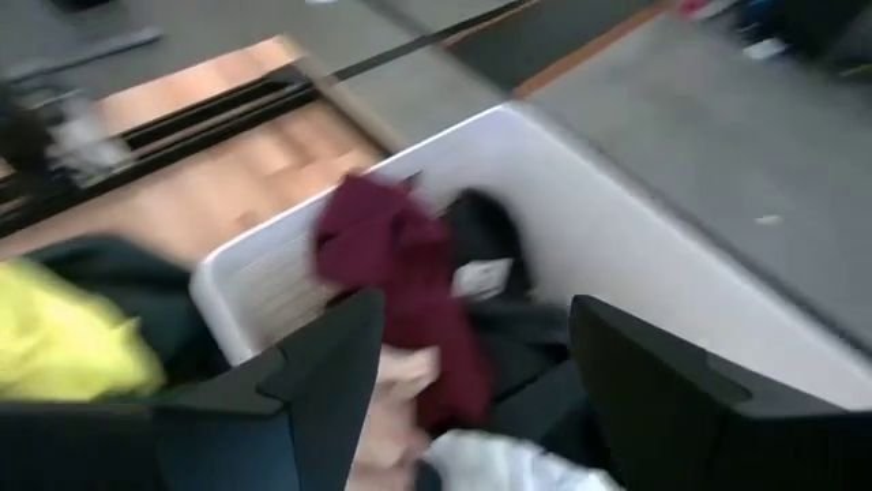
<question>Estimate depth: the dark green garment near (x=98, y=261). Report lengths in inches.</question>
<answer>~14.0 inches</answer>
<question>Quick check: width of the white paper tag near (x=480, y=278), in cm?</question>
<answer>~3.1 centimeters</answer>
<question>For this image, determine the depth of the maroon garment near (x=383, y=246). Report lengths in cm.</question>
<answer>~32.2 centimeters</answer>
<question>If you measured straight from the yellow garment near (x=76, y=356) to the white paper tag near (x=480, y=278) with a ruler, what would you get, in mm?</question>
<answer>~289 millimeters</answer>
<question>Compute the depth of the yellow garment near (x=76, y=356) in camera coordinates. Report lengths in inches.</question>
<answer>~11.7 inches</answer>
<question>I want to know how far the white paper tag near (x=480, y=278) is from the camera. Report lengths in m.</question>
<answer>~0.357 meters</answer>
